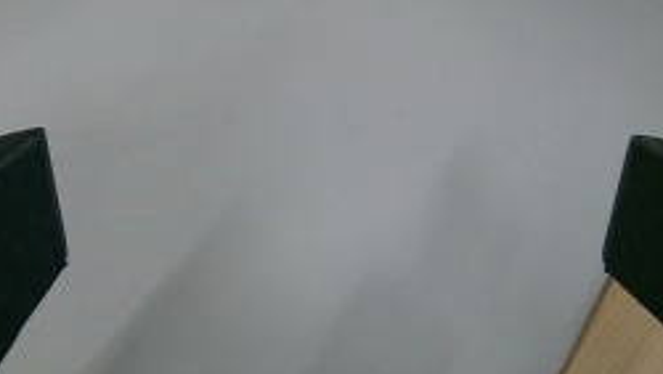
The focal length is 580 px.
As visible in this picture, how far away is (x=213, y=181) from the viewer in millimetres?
140

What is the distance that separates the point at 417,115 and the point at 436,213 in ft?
0.10

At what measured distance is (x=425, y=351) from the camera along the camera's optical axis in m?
0.12

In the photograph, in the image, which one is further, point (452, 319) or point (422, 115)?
point (422, 115)

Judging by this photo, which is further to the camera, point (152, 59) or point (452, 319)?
point (152, 59)

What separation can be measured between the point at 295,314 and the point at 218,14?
0.09 metres

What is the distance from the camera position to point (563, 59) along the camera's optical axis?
6.67 inches

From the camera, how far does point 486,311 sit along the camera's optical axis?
0.13 meters

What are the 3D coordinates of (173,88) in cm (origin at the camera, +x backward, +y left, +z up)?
(-15.2, 4.3, 2.7)

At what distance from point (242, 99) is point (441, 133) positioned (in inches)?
2.10

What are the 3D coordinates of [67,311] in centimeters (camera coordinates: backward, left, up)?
(-12.0, 5.7, -2.7)

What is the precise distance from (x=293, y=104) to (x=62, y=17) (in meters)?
0.07

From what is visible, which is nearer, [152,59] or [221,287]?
[221,287]

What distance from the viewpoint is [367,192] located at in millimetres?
142

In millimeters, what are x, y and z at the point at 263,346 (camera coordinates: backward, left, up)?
(-121, 14, -33)

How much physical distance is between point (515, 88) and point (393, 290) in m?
0.07

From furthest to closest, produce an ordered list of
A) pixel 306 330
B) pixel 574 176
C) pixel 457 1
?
pixel 457 1 > pixel 574 176 > pixel 306 330

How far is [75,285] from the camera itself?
0.12 meters

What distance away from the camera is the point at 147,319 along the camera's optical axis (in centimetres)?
12.2

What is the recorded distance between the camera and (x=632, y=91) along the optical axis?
166 mm

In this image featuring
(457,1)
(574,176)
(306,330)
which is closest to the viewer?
(306,330)

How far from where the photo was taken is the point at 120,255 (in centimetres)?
12.8

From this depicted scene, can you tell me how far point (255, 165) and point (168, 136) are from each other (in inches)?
0.95
